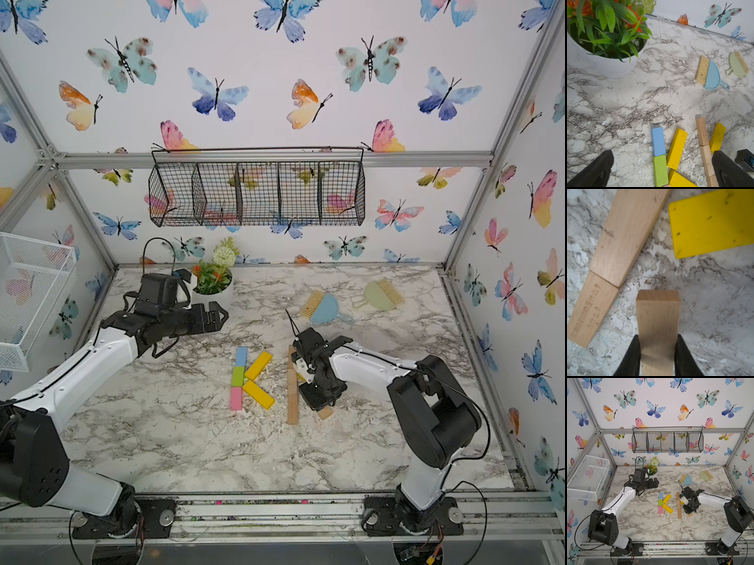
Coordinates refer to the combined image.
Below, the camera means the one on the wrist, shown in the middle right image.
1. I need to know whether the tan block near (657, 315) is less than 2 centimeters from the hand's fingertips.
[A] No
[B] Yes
A
